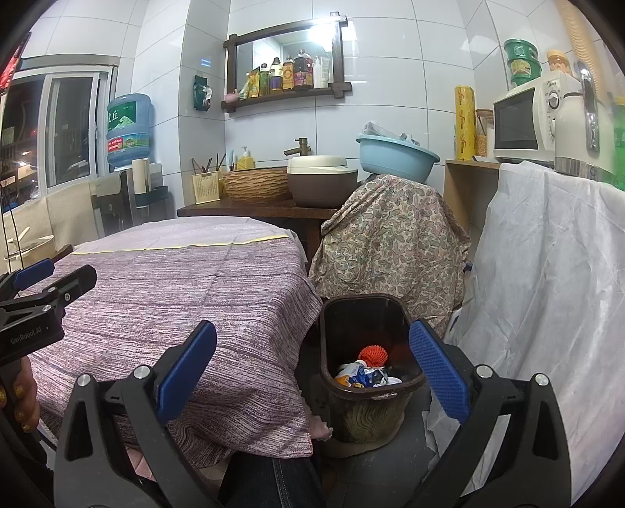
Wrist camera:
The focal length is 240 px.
**Question:** Which of these is closer to the viewer: the point at column 338, row 143 or the point at column 513, row 174?
**Answer:** I'd say the point at column 513, row 174.

**Question:** Quick one: the point at column 245, row 223 or the point at column 136, row 273, which is farther out from the camera?
**Answer:** The point at column 245, row 223 is the more distant one.

**Question:** So which is further, the point at column 251, row 270 or the point at column 305, row 88?
**Answer:** The point at column 305, row 88 is deeper.

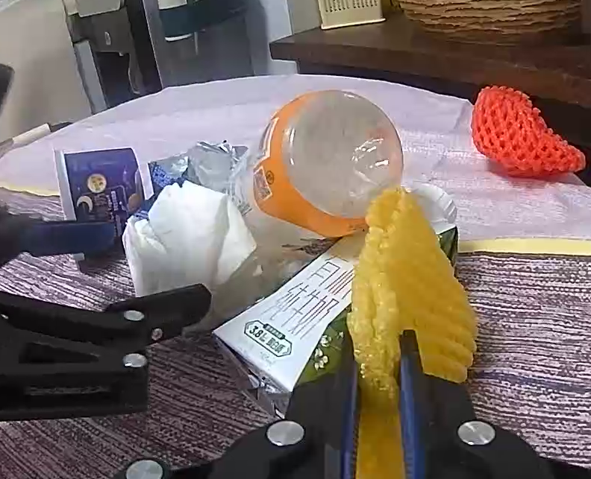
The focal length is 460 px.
**Question:** Which of these is closer to the viewer: the point at column 396, row 375 or the point at column 342, row 159?
**Answer:** I'd say the point at column 396, row 375.

**Question:** Quick one: the point at column 329, row 98 or the point at column 60, row 433, which is farther out from the camera?
**Answer:** The point at column 60, row 433 is the more distant one.

**Question:** So which is further, the point at column 583, row 327 or the point at column 331, row 461?
**Answer:** The point at column 583, row 327 is deeper.

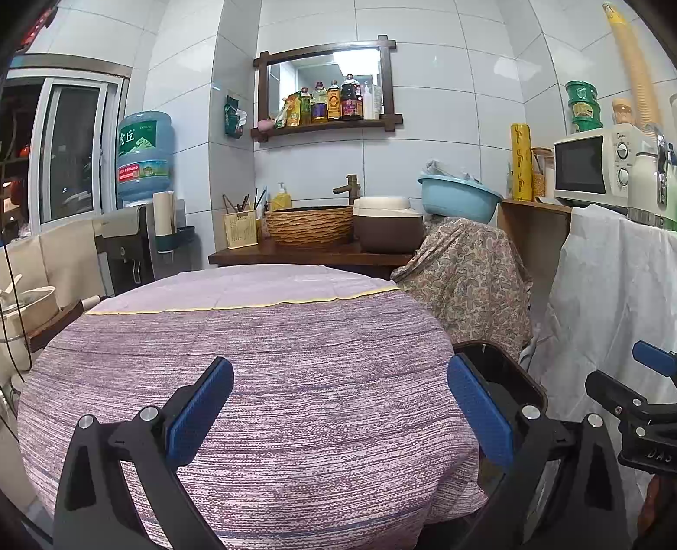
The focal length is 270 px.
**Question:** Which of these is closer to the viewer: the point at column 163, row 224 or the point at column 385, row 321?
**Answer:** I'd say the point at column 385, row 321.

**Question:** Quick one: the point at column 290, row 428 or the point at column 401, row 463, which is farther out from the camera?
**Answer:** The point at column 290, row 428 is the more distant one.

**Question:** So which is further, the point at column 155, row 176 or the point at column 413, row 98?
**Answer:** The point at column 413, row 98 is deeper.

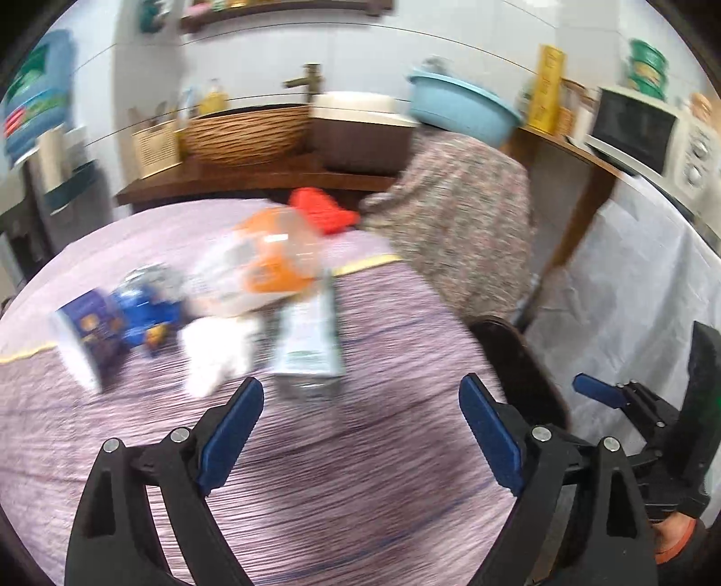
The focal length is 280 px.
**Question:** Which of these is closer to the viewer: the point at column 335, row 495 or the point at column 424, row 363?
**Answer:** I'd say the point at column 335, row 495.

**Question:** Quick one: the point at column 446, row 77 or the point at column 280, row 499, which is farther out from the camera?
**Answer:** The point at column 446, row 77 is the more distant one.

**Question:** So which is further, the point at column 574, row 452 or the point at column 352, row 203?
**Answer:** The point at column 352, row 203 is deeper.

